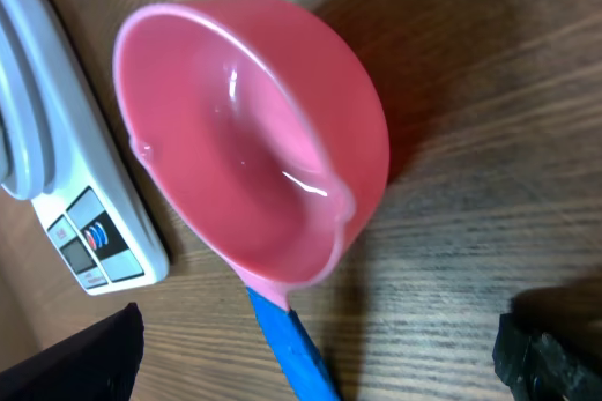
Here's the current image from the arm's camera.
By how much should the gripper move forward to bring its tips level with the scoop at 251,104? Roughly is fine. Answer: about 4 cm
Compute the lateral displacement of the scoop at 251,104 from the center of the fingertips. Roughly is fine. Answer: left: 2 cm
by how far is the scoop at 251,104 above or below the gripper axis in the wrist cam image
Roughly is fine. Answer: up: 5 cm
